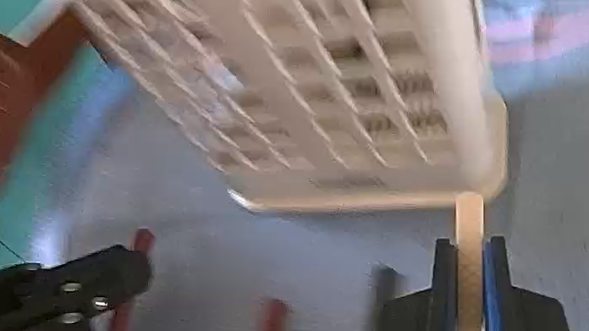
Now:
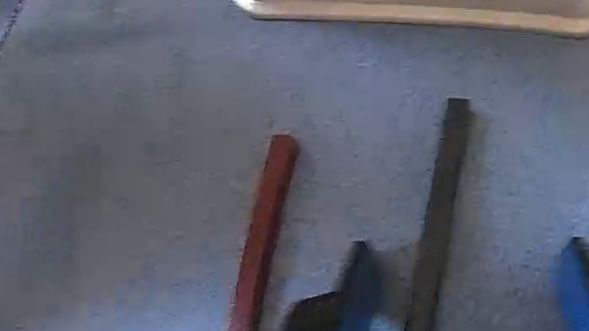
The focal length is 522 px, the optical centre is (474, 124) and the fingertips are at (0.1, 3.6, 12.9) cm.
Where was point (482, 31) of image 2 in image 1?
[402, 212]
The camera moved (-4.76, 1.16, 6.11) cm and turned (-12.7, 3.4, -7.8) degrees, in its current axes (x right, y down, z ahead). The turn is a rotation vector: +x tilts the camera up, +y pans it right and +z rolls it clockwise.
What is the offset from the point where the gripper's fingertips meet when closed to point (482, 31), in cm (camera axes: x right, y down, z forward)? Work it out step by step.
Match in image 1: (402, 212)
Lens distortion: small
Corrected for the turn = (402, 212) rotated by (12.7, -3.4, 7.8) degrees = (368, 83)
Parallax in x = 368 - 482 = -114 px
Pixels from centre = 368 - 474 = -106 px
Depth = (focal length * move right - pixels from centre * move ahead) / parallax = (522 * (-4.76) - (-106) * 6.11) / (-114) = (-2484.72 - (-647.66)) / (-114) = -1837.06 / (-114) = 16.1 cm
Right of the camera = (x - centre x) * depth / focal length = (482 - 474) * 16.1 / 522 = 0.2 cm
Down from the camera = (y - centre y) * depth / focal length = (31 - 124) * 16.1 / 522 = -2.9 cm
Offset = (right, down, depth) - fingertips = (0.2, -2.9, 16.1) - (0.1, 3.6, 12.9) = (0.1, -6.5, 3.2) cm
Would the fingertips close on that exact spot? no
